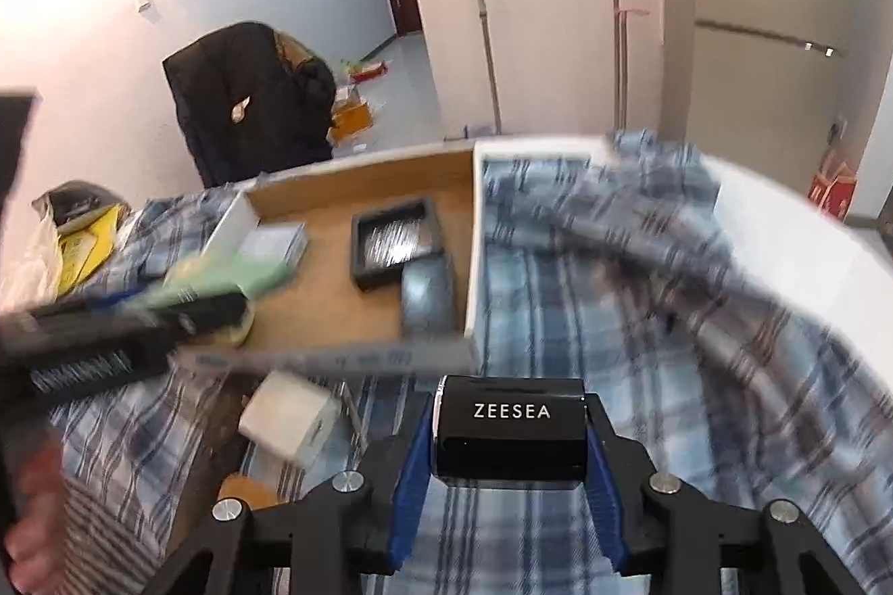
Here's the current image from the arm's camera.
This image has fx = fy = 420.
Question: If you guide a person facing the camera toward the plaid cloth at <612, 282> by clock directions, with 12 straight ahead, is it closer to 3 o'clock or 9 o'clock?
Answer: 9 o'clock

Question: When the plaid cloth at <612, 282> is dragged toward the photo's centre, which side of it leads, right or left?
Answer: left

